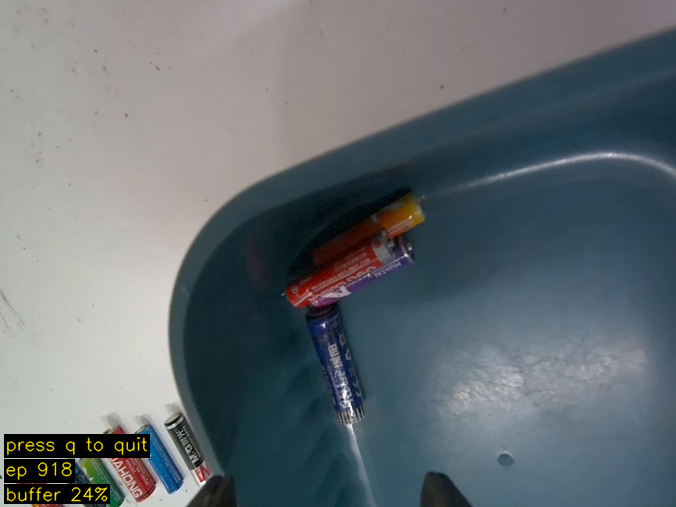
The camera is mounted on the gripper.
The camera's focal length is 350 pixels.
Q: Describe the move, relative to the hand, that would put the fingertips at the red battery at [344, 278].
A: Right by 0.5 centimeters, up by 3.6 centimeters, forward by 5.4 centimeters
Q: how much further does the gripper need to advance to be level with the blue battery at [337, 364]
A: 5.6 centimeters
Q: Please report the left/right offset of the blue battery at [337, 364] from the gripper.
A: Right by 0.2 centimeters
